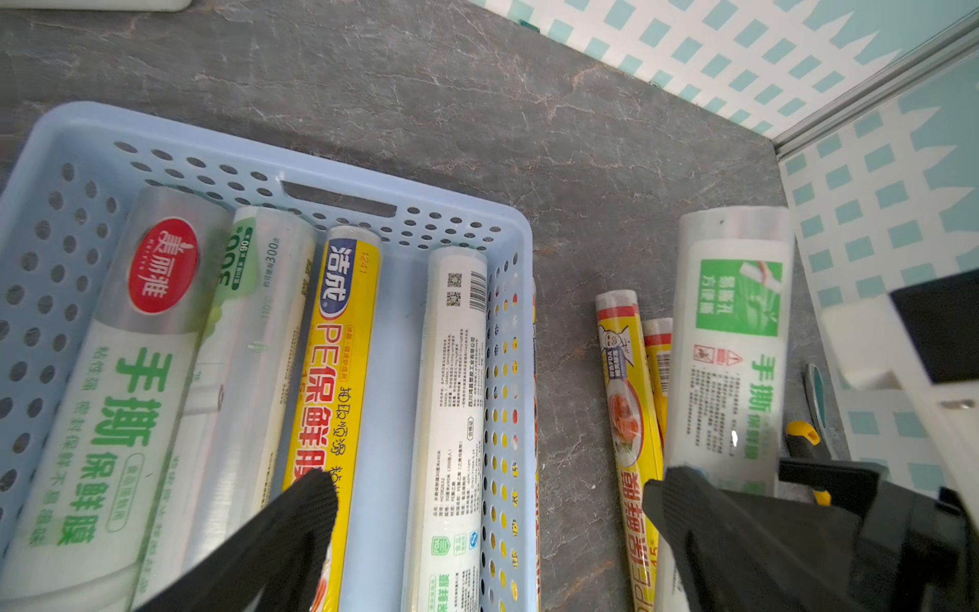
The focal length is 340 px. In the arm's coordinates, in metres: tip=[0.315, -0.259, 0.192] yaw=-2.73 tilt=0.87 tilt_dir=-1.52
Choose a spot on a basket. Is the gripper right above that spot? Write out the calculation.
Basket: pixel (97, 151)
Going straight down, the gripper lands at: (399, 448)
Error right in the picture ≈ -0.172 m
Error up in the picture ≈ 0.139 m
Picture right, in the arm's axes = (cos(yaw), sin(yaw)) = (cos(-2.73), sin(-2.73)) = (-0.916, -0.400)
Picture up, in the arm's axes = (-sin(yaw), cos(yaw)) = (0.400, -0.916)
Move = error right · picture right + error up · picture up = -0.172 · (-0.916, -0.400) + 0.139 · (0.400, -0.916) = (0.213, -0.059) m
Target = tip + move = (0.315, -0.259) + (0.213, -0.059) = (0.528, -0.318) m
Distance to move = √(0.213² + (-0.059)²) = 0.221 m
Lined up (within 0.02 m)? 0.221 ≥ 0.02, so no
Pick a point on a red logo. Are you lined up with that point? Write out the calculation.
Red logo: pixel (164, 260)
Going straight down, the gripper lands at: (399, 448)
Error right in the picture ≈ -0.141 m
Error up in the picture ≈ 0.097 m
Picture right, in the arm's axes = (cos(yaw), sin(yaw)) = (cos(-2.73), sin(-2.73)) = (-0.916, -0.400)
Picture up, in the arm's axes = (-sin(yaw), cos(yaw)) = (0.400, -0.916)
Move = error right · picture right + error up · picture up = -0.141 · (-0.916, -0.400) + 0.097 · (0.400, -0.916) = (0.168, -0.032) m
Target = tip + move = (0.315, -0.259) + (0.168, -0.032) = (0.483, -0.291) m
Distance to move = √(0.168² + (-0.032)²) = 0.171 m
Lined up (within 0.02 m)? 0.171 ≥ 0.02, so no
